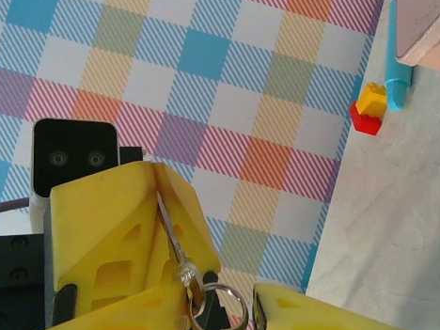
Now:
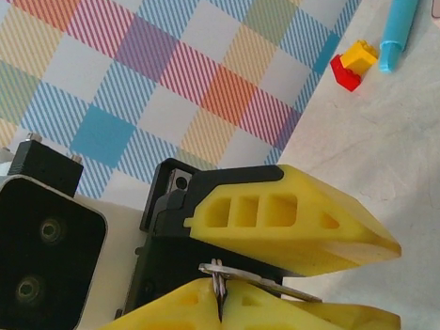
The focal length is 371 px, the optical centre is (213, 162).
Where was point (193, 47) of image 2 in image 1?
[221, 127]
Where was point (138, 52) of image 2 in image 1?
[173, 143]
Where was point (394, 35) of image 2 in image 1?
[394, 72]
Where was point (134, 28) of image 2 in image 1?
[166, 124]
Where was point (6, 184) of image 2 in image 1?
moved
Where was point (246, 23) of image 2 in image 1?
[267, 93]
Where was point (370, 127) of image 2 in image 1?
[394, 170]
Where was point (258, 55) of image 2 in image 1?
[285, 118]
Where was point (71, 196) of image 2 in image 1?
moved
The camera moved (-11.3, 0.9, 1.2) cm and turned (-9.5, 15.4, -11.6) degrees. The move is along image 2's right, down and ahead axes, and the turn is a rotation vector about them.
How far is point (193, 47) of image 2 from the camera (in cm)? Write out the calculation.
Match in image 1: (221, 127)
Lens distortion: small
With the camera's turn undone = (221, 127) rotated by (9.5, -15.4, 11.6) degrees = (132, 53)
Disparity in x = 132 - 193 = -61 px
Pixels from centre = 132 - 213 = -81 px
Depth = (focal length * move right - pixels from centre * move ahead) / disparity = (371 * (-11.3) - (-81) * 1.2) / (-61) = (-4192.3 - (-97.2)) / (-61) = -4095.1 / (-61) = 67.1 cm
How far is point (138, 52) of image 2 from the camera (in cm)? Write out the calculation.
Match in image 1: (173, 143)
Lens distortion: small
With the camera's turn undone = (173, 143) rotated by (9.5, -15.4, 11.6) degrees = (76, 58)
Disparity in x = 76 - 138 = -62 px
Pixels from centre = 76 - 213 = -137 px
Depth = (focal length * move right - pixels from centre * move ahead) / disparity = (371 * (-11.3) - (-137) * 1.2) / (-62) = (-4192.3 - (-164.4)) / (-62) = -4027.9 / (-62) = 65.0 cm
